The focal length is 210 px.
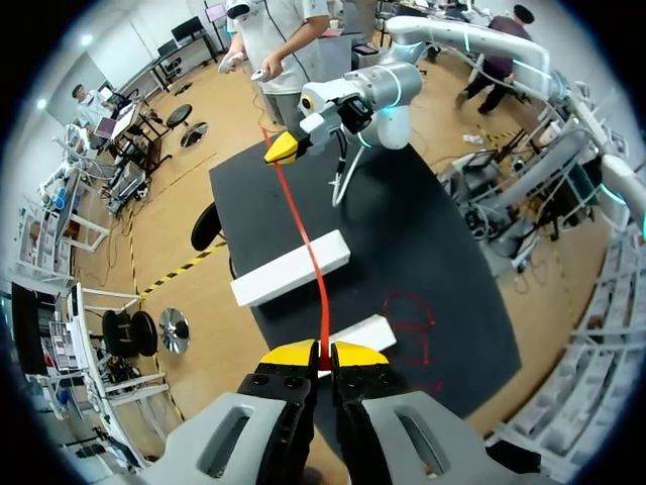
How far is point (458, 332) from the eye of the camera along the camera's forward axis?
19.49 inches

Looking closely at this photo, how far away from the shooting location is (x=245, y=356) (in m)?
1.234

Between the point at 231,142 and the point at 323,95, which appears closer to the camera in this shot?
the point at 323,95

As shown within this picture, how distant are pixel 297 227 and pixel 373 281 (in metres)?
0.258

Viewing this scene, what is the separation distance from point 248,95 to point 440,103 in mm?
2148

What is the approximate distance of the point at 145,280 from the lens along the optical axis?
141.5 centimetres

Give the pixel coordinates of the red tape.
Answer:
(299, 223)

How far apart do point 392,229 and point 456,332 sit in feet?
1.170

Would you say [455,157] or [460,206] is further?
[455,157]

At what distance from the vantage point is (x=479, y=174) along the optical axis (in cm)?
108.3

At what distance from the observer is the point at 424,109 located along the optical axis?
1678 millimetres

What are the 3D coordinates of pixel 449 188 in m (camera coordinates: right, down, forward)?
(0.803, -0.405, 1.207)

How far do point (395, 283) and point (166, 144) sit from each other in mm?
2831

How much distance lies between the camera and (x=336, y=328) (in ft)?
1.728

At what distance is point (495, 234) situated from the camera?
1.078 m

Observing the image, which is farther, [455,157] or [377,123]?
[455,157]

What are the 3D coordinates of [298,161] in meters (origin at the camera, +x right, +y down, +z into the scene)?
(-0.097, -0.290, 0.653)

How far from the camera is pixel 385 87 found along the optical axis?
0.963 ft
